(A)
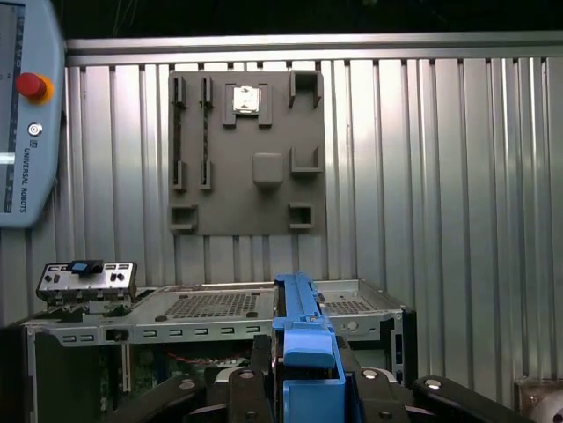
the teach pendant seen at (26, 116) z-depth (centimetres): 42.7
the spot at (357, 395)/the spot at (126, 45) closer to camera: spot at (357, 395)
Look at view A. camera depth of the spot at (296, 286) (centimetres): 20.7
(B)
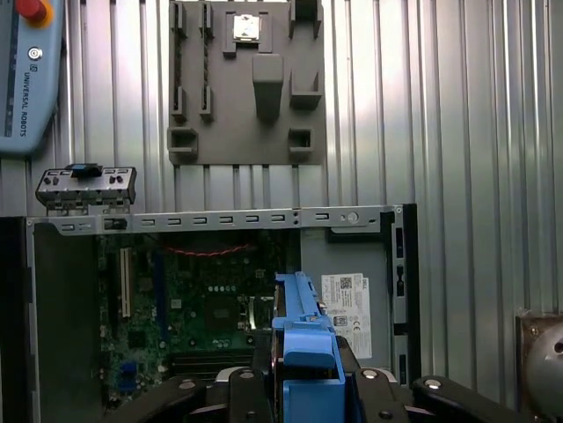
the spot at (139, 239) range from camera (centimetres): 44.7
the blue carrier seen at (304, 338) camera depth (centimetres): 12.2
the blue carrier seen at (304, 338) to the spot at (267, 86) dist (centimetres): 27.7
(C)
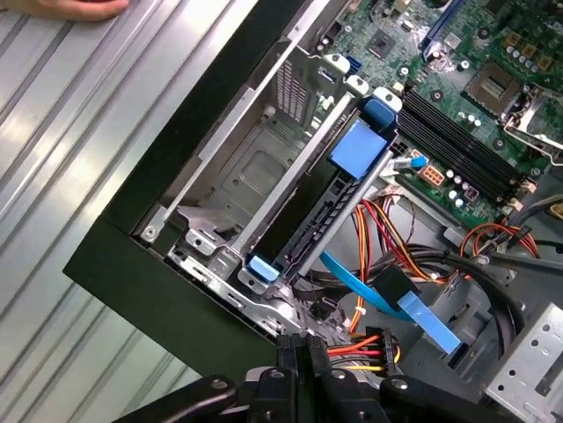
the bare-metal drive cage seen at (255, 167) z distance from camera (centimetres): 34.7
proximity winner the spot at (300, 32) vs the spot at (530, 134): spot at (300, 32)
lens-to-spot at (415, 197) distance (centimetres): 34.3
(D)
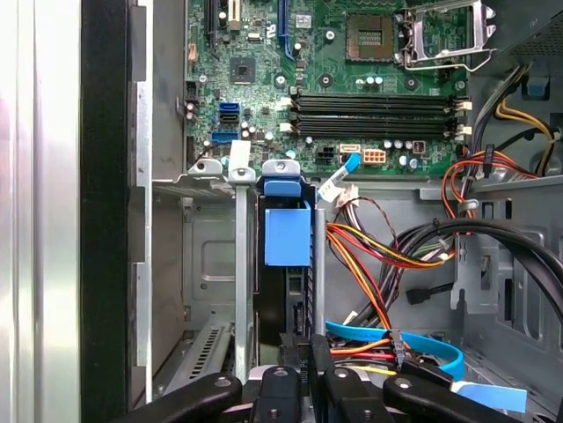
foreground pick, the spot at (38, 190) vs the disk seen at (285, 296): disk seen at (285, 296)
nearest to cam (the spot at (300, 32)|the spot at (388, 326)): spot at (388, 326)
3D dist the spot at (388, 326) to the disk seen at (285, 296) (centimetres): 11.3
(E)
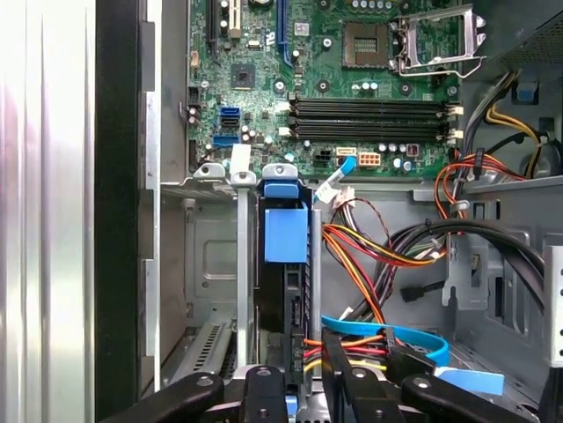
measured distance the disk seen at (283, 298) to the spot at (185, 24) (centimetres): 26.3
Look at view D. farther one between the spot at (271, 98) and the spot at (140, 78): spot at (271, 98)
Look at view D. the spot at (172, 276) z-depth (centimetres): 27.5
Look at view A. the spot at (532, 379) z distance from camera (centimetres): 48.3
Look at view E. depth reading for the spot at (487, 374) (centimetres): 13.3
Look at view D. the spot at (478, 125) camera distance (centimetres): 30.1
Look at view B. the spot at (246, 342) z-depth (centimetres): 45.1
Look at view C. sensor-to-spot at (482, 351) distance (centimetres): 31.5
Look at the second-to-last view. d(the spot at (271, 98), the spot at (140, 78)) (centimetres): 16.8
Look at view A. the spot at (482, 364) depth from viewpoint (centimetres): 48.2
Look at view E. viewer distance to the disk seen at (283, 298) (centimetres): 17.8
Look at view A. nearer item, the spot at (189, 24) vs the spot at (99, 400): spot at (99, 400)
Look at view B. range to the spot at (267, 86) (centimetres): 34.0
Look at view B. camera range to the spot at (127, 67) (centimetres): 46.7
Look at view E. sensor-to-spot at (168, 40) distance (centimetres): 25.7
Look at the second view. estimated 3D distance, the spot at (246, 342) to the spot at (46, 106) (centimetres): 39.0
